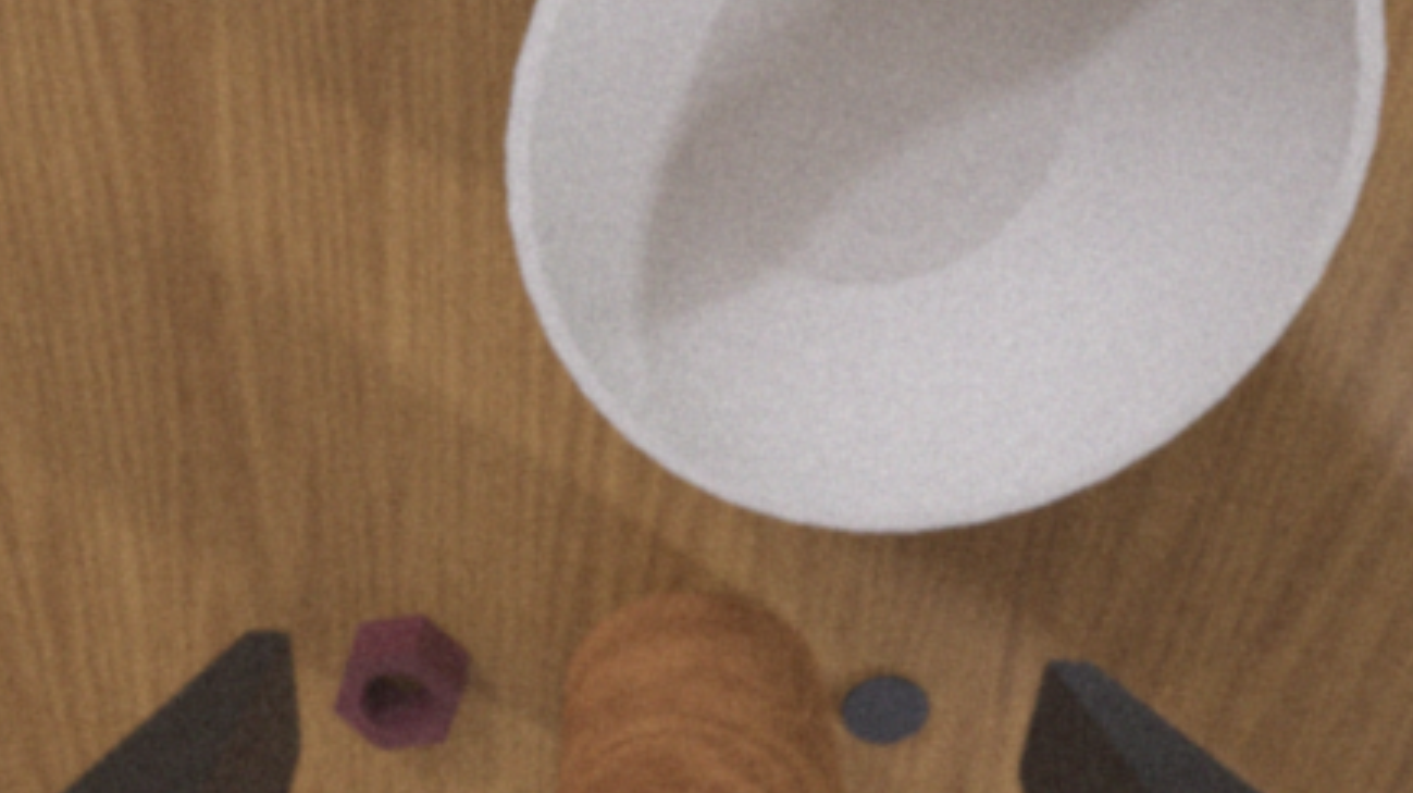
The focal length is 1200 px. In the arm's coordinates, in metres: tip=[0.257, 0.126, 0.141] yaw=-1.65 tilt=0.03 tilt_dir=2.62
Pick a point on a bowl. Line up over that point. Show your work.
Bowl: pixel (944, 106)
Spot straight below the gripper: (652, 448)
Error right in the picture: about 0.047 m
Error up in the picture: about 0.046 m
Picture right, in the arm's axes = (cos(yaw), sin(yaw)) = (cos(-1.65), sin(-1.65)) = (-0.079, -0.997)
Picture up, in the arm's axes = (-sin(yaw), cos(yaw)) = (0.997, -0.079)
Move = error right * picture right + error up * picture up = 0.047 * (-0.079, -0.997) + 0.046 * (0.997, -0.079) = (0.042, -0.050) m
Target = tip + move = (0.257, 0.126) + (0.042, -0.050) = (0.299, 0.076) m
Distance to move = sqrt(0.042^2 + (-0.050)^2) = 0.065 m
Lined up already (within 0.02 m)? 0.065 >= 0.02, so no
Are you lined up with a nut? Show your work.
Nut: pixel (399, 706)
Spot straight below the gripper: (652, 448)
Error right in the picture: about -0.051 m
Error up in the picture: about -0.090 m
Picture right, in the arm's axes = (cos(yaw), sin(yaw)) = (cos(-1.65), sin(-1.65)) = (-0.079, -0.997)
Picture up, in the arm's axes = (-sin(yaw), cos(yaw)) = (0.997, -0.079)
Move = error right * picture right + error up * picture up = -0.051 * (-0.079, -0.997) + (-0.090) * (0.997, -0.079) = (-0.086, 0.058) m
Target = tip + move = (0.257, 0.126) + (-0.086, 0.058) = (0.171, 0.184) m
Distance to move = sqrt((-0.086)^2 + 0.058^2) = 0.104 m
Lined up (within 0.02 m)? 0.104 >= 0.02, so no
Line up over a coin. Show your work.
Coin: pixel (885, 709)
Spot straight below the gripper: (652, 448)
Error right in the picture: about 0.057 m
Error up in the picture: about -0.088 m
Picture right, in the arm's axes = (cos(yaw), sin(yaw)) = (cos(-1.65), sin(-1.65)) = (-0.079, -0.997)
Picture up, in the arm's axes = (-sin(yaw), cos(yaw)) = (0.997, -0.079)
Move = error right * picture right + error up * picture up = 0.057 * (-0.079, -0.997) + (-0.088) * (0.997, -0.079) = (-0.092, -0.050) m
Target = tip + move = (0.257, 0.126) + (-0.092, -0.050) = (0.165, 0.076) m
Distance to move = sqrt((-0.092)^2 + (-0.050)^2) = 0.105 m
Lined up already (within 0.02 m)? 0.105 >= 0.02, so no
